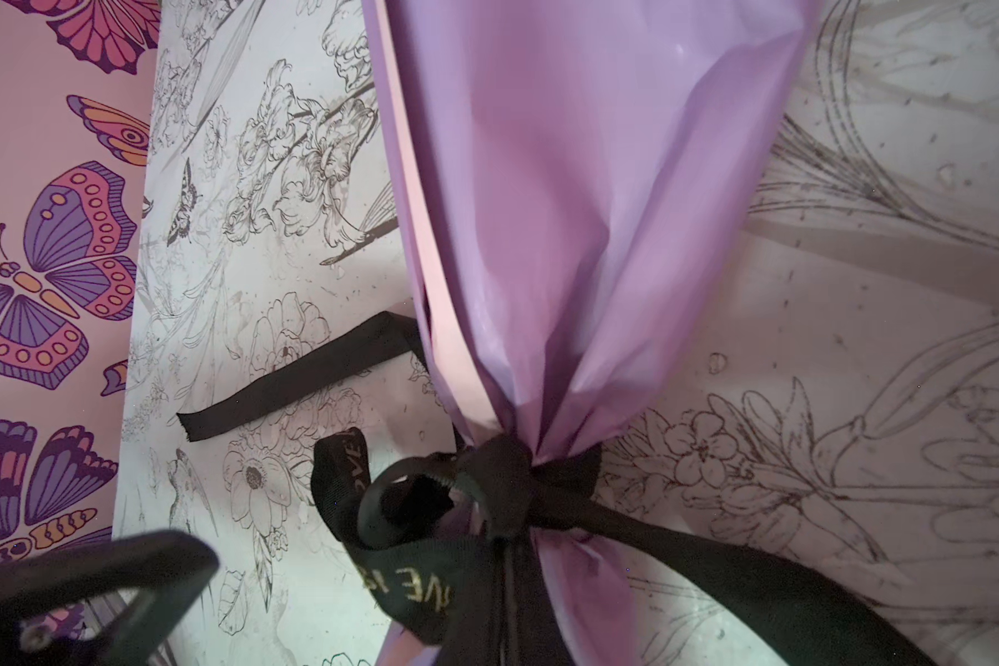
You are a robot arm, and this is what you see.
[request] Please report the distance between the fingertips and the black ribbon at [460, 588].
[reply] 1.0 inches
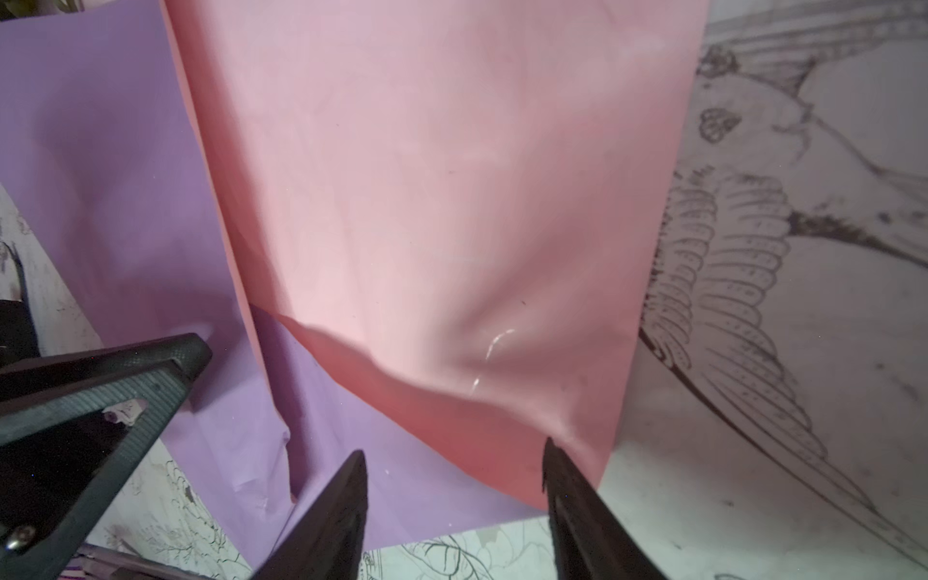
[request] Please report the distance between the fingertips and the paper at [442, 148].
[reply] 3.7 inches
